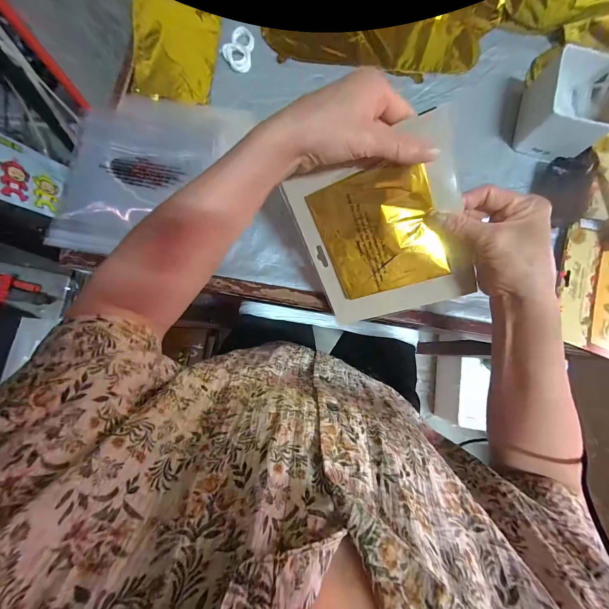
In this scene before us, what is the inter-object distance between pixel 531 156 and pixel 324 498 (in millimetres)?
576

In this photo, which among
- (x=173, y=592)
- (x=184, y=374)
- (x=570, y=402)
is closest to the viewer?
(x=173, y=592)

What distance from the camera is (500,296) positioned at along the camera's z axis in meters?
0.28

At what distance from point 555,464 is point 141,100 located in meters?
0.72

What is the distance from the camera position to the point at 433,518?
0.663 feet

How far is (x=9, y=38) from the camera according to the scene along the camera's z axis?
643mm

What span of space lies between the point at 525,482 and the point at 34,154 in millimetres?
1446

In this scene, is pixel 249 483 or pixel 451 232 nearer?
pixel 249 483

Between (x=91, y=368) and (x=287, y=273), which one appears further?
(x=287, y=273)

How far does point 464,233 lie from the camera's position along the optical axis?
0.28 metres

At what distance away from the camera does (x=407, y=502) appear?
199 mm

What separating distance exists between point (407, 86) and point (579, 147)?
0.28m

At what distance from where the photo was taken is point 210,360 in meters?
0.32

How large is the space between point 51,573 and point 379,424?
0.23 m

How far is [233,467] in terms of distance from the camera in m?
0.19

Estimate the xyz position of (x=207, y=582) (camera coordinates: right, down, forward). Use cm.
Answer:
(-4.6, 13.3, 13.6)

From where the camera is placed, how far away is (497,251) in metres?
0.26

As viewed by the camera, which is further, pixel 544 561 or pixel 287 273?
pixel 287 273

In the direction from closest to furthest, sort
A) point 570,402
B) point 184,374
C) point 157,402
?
1. point 157,402
2. point 184,374
3. point 570,402

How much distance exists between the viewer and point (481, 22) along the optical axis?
0.51 metres

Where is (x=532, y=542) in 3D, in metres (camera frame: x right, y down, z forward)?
(0.185, 0.193, 0.231)

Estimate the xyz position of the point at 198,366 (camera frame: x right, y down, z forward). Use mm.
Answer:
(-106, 63, 285)

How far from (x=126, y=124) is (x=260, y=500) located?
1.729ft
